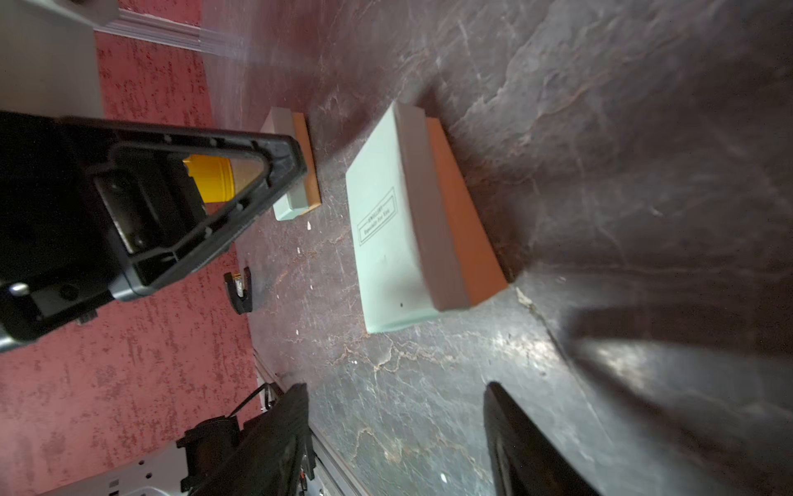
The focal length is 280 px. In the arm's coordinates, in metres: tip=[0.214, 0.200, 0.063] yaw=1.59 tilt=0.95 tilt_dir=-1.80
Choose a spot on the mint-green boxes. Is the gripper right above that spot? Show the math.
Mint-green boxes: pixel (386, 215)
Where the gripper would land: (488, 344)
Offset right in the image ≈ -0.028 m
Offset up in the image ≈ 0.054 m
Image right, in the arm's axes = (cos(yaw), sin(yaw)) = (cos(1.59), sin(1.59)) = (-0.019, 1.000)
Image up, in the arm's axes = (-sin(yaw), cos(yaw)) = (-1.000, -0.019)
Move = offset right * image right + offset up * image up = -0.028 * (-0.019, 1.000) + 0.054 * (-1.000, -0.019) = (-0.053, -0.029) m
Target = tip + move = (0.214, 0.200) + (-0.053, -0.029) = (0.161, 0.171) m
Distance to move = sqrt((-0.053)^2 + (-0.029)^2) = 0.060 m
Lined up (within 0.02 m)? 0.060 >= 0.02, so no
